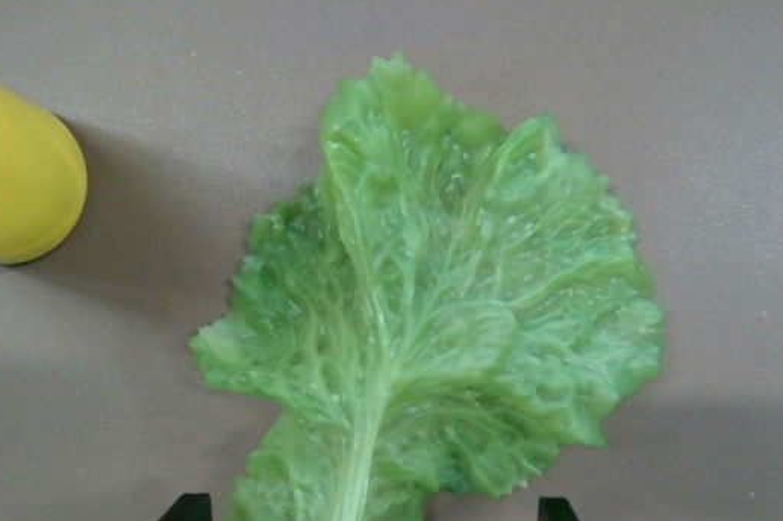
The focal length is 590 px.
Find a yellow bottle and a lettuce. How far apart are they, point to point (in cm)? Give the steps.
Yellow bottle: at (6, 162), depth ≈ 13.7 cm
Lettuce: at (442, 312), depth ≈ 15.1 cm
Offset in the image plane ≈ 11.0 cm
Depth offset = 15.1 - 13.7 = 1.4 cm
Total distance = √(offset in the image plane² + depth offset²) = √(11.0² + 1.4²) = 11.1 cm
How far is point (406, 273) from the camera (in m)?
0.15
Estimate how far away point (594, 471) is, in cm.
16.9
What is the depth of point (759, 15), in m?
0.17
